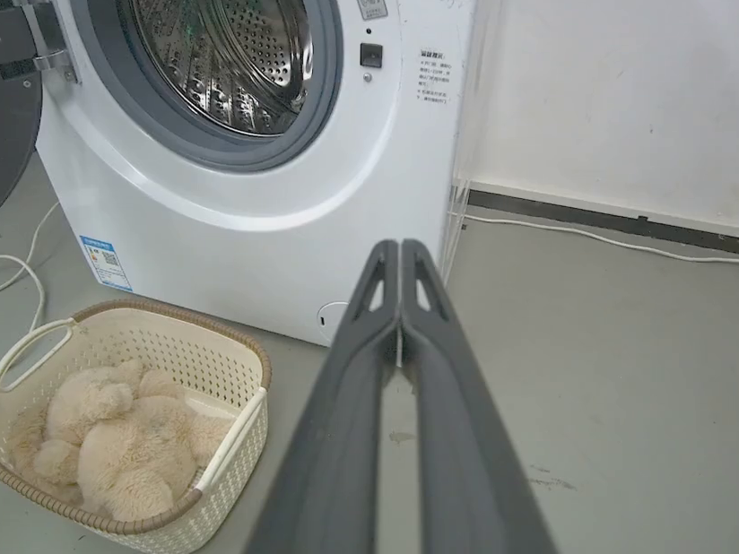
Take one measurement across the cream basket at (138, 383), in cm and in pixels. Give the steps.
Actual span ~ 25.3 cm
Edge pixels: (74, 520), (174, 308)
Span in the image = sqrt((174 - 74)**2 + (520 - 308)**2) = 234 px
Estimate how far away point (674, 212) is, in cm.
94.8
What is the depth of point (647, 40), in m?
0.792
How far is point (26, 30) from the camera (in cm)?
49.4
